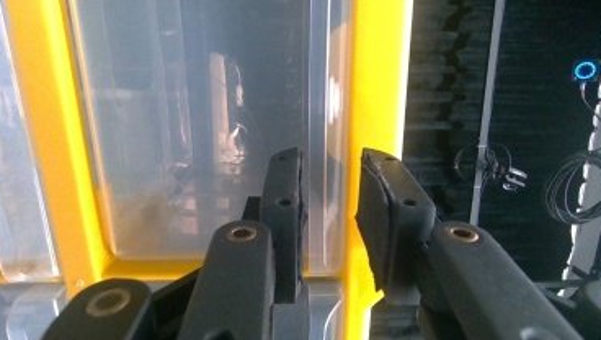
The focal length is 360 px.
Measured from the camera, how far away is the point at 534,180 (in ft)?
6.21

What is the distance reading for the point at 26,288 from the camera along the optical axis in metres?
0.11

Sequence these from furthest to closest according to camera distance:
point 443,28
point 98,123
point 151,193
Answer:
1. point 443,28
2. point 151,193
3. point 98,123

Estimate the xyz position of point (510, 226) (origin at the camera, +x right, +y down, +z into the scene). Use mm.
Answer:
(1174, 315, 1965)

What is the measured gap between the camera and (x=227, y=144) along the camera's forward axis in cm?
12.0

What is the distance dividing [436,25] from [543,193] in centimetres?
104.4

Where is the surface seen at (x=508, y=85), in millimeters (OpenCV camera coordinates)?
(1098, -444, 1854)

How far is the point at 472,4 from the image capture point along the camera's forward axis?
178.6cm

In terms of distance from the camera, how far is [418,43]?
180.5 cm

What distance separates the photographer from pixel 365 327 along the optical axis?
4.60 inches

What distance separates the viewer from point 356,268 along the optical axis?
4.43 inches

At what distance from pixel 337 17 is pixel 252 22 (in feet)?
0.10

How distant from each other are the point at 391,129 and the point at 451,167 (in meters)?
1.98

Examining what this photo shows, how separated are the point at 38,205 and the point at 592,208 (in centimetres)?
150.7

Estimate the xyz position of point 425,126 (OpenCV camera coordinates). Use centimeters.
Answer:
(66.3, -22.9, 187.5)

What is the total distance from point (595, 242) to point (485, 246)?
4.898ft

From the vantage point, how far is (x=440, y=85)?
184.2 centimetres

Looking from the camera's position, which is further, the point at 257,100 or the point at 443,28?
the point at 443,28

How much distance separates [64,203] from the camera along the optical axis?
11.3 cm

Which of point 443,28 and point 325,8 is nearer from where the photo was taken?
point 325,8

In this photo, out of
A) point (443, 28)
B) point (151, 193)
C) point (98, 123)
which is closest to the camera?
point (98, 123)

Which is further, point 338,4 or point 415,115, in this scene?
point 415,115

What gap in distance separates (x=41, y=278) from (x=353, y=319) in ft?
0.33
